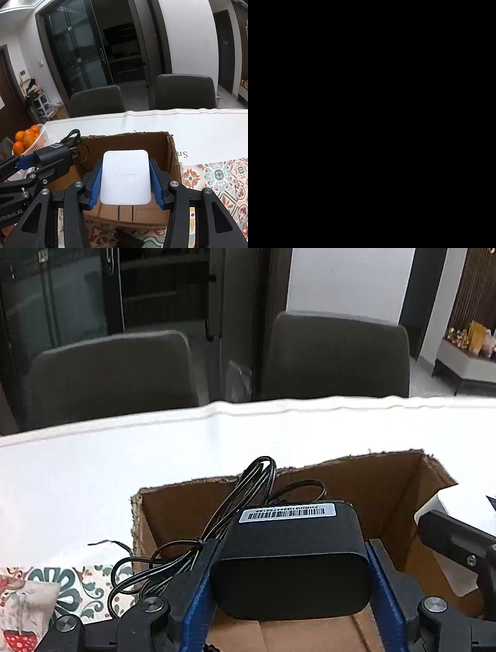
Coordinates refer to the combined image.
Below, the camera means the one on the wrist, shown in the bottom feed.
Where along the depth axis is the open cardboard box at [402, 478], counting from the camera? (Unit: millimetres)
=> The open cardboard box at [402, 478] sits about 235 millimetres away.
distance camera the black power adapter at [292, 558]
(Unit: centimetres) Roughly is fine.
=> About 8 centimetres.
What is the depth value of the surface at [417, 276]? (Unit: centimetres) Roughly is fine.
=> Maybe 242 centimetres.
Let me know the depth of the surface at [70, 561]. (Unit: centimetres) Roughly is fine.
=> It's 31 centimetres away.
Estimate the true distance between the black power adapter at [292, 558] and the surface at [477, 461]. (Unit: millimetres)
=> Somewhere around 534 millimetres.
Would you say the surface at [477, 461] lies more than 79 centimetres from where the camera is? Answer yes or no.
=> no
